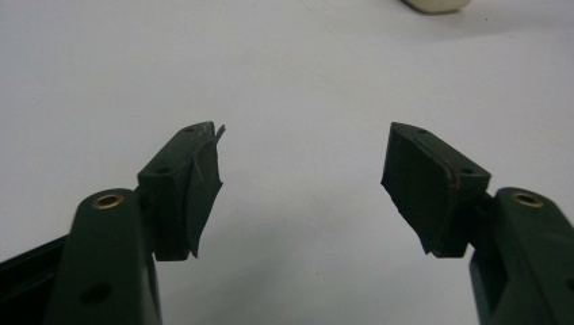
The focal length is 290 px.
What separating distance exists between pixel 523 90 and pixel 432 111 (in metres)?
0.112

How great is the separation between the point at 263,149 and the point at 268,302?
84 mm

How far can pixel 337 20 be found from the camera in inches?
11.41

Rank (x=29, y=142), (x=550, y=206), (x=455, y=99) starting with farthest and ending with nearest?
1. (x=455, y=99)
2. (x=29, y=142)
3. (x=550, y=206)

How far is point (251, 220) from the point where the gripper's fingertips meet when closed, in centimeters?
5.4

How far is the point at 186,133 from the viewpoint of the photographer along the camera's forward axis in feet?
0.324

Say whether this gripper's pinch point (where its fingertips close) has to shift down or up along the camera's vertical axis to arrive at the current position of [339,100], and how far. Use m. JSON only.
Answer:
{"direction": "up", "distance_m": 0.040}

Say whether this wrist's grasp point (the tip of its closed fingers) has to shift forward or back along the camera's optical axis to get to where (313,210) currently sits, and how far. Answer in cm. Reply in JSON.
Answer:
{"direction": "forward", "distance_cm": 4.5}

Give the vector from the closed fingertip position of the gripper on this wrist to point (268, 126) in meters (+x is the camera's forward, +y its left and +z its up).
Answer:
(0.079, 0.016, 0.018)

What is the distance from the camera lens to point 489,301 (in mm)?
65

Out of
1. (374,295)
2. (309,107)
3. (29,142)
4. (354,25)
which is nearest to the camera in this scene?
(374,295)

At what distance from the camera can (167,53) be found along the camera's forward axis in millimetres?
217

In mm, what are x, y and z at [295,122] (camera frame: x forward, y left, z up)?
(192, -6, 26)

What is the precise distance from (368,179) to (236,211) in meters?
0.078

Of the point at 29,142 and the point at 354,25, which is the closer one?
the point at 29,142

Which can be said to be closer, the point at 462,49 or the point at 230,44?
the point at 230,44

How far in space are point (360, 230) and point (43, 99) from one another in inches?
7.77

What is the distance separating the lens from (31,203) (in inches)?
5.26

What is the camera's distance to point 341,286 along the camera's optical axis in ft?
0.430

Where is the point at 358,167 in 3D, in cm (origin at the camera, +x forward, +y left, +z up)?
(17.6, -4.2, -0.3)

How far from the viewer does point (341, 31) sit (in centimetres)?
27.7

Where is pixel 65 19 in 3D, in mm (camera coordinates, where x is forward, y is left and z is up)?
(226, 172, 111)

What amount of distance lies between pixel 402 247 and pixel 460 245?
0.070 metres

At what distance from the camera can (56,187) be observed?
14.0 centimetres

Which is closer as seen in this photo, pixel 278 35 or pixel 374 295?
pixel 374 295

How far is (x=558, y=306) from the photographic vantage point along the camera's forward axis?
0.047 meters

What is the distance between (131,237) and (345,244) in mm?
106
